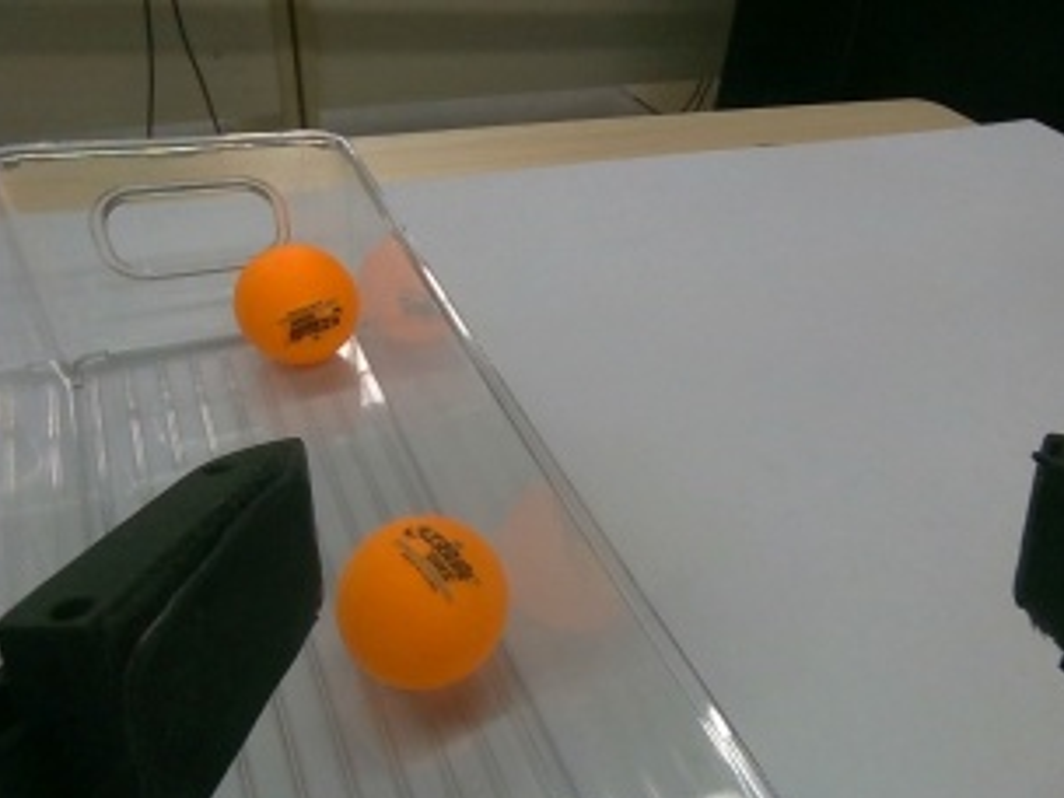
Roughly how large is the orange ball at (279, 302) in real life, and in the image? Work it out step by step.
True span ≈ 3.8 cm
Opposite edges: (236, 302), (358, 302)
Span in pixels = 358 - 236 = 122 px
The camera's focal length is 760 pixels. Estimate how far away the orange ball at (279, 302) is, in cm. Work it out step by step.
Distance from the camera = focal length · true span / span in pixels = 760 · 3.8 / 122 = 23.7 cm
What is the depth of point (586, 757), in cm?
18.4
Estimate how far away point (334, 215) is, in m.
0.264
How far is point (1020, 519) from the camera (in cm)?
27.0
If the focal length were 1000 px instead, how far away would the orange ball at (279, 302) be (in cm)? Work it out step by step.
Distance from the camera = focal length · true span / span in pixels = 1000 · 3.8 / 122 = 31.1 cm
